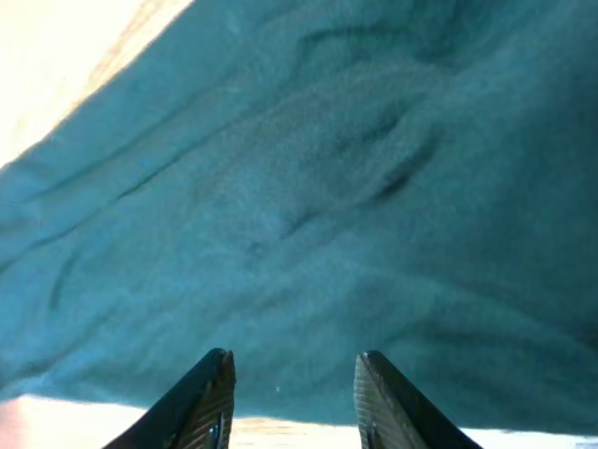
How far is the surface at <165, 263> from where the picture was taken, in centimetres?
About 20.8 cm.
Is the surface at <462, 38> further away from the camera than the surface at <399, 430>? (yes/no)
yes
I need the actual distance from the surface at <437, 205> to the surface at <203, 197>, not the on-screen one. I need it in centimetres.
roughly 10.4 cm
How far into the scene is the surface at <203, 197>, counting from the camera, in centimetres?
Estimated at 18.3 cm.
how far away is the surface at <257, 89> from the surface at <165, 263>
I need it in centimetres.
Around 10.4 cm, point to point.
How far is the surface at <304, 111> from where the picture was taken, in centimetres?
It's 14.5 cm away.
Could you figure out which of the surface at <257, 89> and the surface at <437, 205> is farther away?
The surface at <257, 89> is the farther one.
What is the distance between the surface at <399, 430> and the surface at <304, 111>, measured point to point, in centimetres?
They're about 11.1 cm apart.
